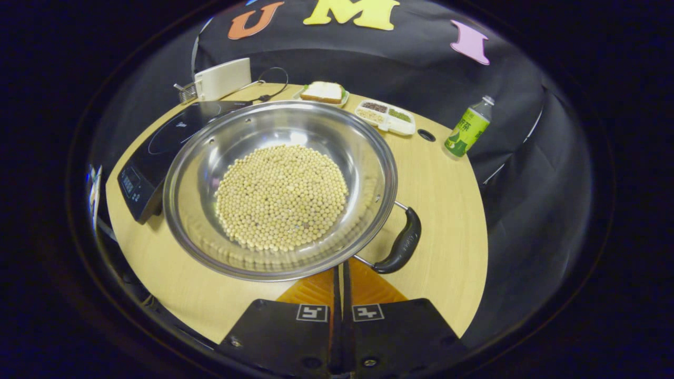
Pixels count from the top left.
Judging by depth only, is the tabletop located at (x=437, y=210) nearer to the viewer than point (x=276, y=186)?
no
does the camera sit more than 40 centimetres from point (x=194, y=192)
no
Which one is closer up, point (x=207, y=133) or point (x=377, y=297)?
point (x=377, y=297)
Could you estimate how far point (x=286, y=158) is from the camera?
about 23 centimetres
